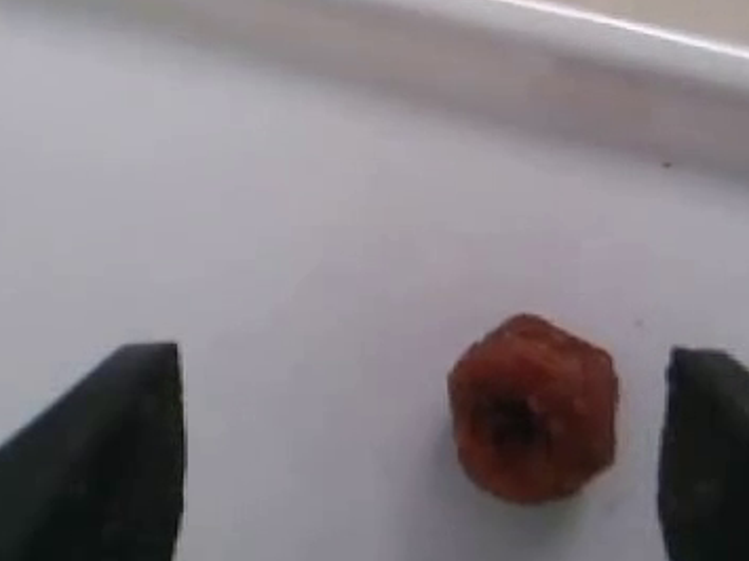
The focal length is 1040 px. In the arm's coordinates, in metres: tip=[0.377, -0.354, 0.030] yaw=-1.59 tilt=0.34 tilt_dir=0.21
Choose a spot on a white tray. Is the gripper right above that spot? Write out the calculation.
White tray: pixel (66, 127)
Spot straight below the gripper: (454, 326)
Error right in the picture ≈ -0.069 m
Error up in the picture ≈ 0.033 m
Picture right, in the arm's axes = (cos(yaw), sin(yaw)) = (cos(-1.59), sin(-1.59)) = (-0.019, -1.000)
Picture up, in the arm's axes = (-sin(yaw), cos(yaw)) = (1.000, -0.019)
Move = error right × picture right + error up × picture up = -0.069 × (-0.019, -1.000) + 0.033 × (1.000, -0.019) = (0.034, 0.068) m
New position = tip + move = (0.377, -0.354) + (0.034, 0.068) = (0.411, -0.286) m
Distance to move = √(0.034² + 0.068²) = 0.076 m
Lined up (within 0.02 m)? 0.076 ≥ 0.02, so no
